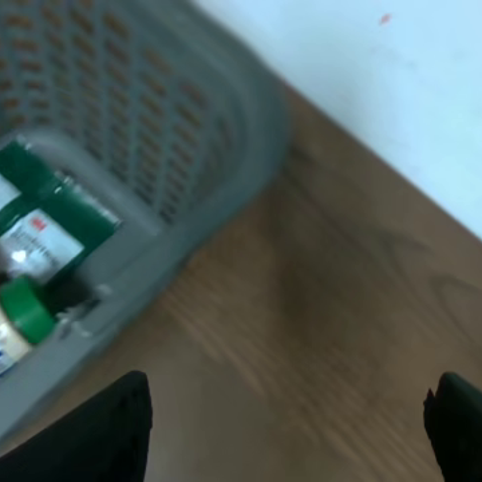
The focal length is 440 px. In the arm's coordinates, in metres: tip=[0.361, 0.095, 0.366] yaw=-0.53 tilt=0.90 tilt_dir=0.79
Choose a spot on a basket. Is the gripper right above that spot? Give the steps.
Basket: pixel (129, 91)
Where the gripper would land: (175, 418)
Gap right in the picture ~ -0.069 m
Gap up in the picture ~ 0.227 m
Picture right, in the arm's axes = (cos(yaw), sin(yaw)) = (cos(-0.53), sin(-0.53)) = (0.863, -0.506)
Picture up, in the arm's axes = (-sin(yaw), cos(yaw)) = (0.506, 0.863)
Move = gap right * picture right + gap up * picture up = -0.069 * (0.863, -0.506) + 0.227 * (0.506, 0.863) = (0.055, 0.231) m
New position = tip + move = (0.361, 0.095) + (0.055, 0.231) = (0.416, 0.326) m
Distance to move = sqrt(0.055**2 + 0.231**2) = 0.237 m
Lined up (within 0.02 m)? 0.237 >= 0.02, so no
